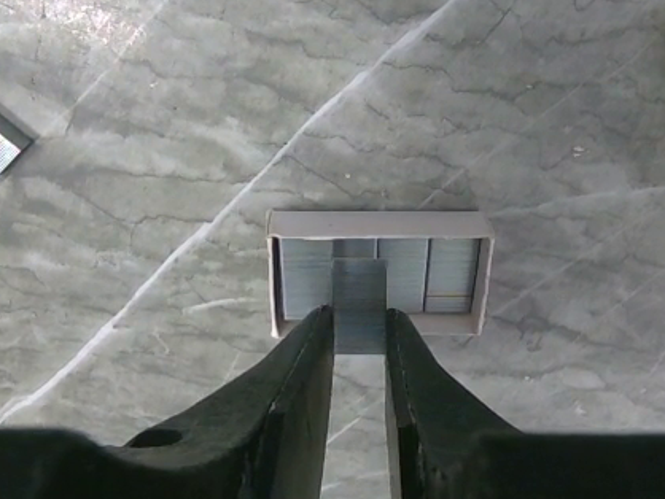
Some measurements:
The surface at (10, 239) is at a depth of 0.160 metres.
The distance from the camera to the surface at (643, 393) is 0.190 metres.
The distance between the lens and the surface at (202, 404) is 0.092 metres.
In this photo, of the surface at (409, 53) and the surface at (105, 255), the more distant one is the surface at (105, 255).
Measured from the camera, the farther of the surface at (452, 286) and the surface at (500, 385) is the surface at (500, 385).
